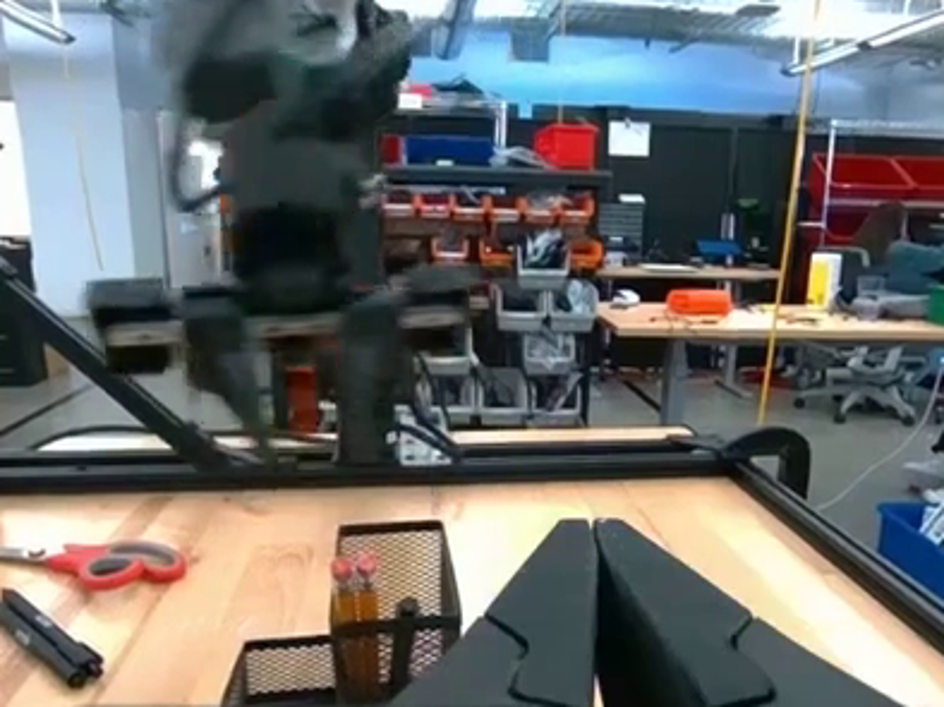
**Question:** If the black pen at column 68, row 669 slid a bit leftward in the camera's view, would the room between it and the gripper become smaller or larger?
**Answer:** larger

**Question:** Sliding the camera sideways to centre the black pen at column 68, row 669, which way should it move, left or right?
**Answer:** left

